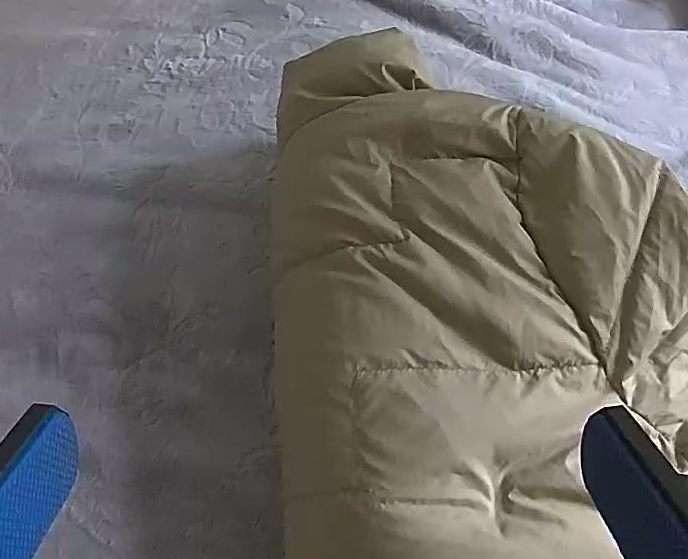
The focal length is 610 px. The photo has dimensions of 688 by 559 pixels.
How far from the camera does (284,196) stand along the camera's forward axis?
1.264ft

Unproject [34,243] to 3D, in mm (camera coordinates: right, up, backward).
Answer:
(-267, 27, -475)

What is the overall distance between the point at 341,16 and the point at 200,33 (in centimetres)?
15.5

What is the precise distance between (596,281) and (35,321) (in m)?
0.407

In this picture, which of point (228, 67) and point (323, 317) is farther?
point (228, 67)

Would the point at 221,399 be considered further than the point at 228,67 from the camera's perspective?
No

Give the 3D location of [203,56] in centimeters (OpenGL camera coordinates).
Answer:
(-14.6, 22.9, -58.3)

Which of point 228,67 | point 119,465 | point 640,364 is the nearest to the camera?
point 640,364

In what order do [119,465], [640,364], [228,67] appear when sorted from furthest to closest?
1. [228,67]
2. [119,465]
3. [640,364]

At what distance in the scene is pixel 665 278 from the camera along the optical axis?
319 millimetres

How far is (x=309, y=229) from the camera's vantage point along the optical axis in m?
0.357

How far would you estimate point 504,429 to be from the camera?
0.301 metres

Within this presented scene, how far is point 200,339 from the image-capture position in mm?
432

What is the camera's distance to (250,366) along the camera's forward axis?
0.420m

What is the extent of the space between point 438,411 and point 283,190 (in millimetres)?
175

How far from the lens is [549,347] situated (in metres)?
0.315

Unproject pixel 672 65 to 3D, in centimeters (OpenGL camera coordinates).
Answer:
(37.3, 23.3, -57.9)

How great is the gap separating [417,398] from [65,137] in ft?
1.418

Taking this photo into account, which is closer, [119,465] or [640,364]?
[640,364]

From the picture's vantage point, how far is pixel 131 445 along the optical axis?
0.391m

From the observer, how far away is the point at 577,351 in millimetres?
317

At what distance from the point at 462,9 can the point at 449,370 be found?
0.459m

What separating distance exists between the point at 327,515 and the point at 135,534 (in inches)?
5.95
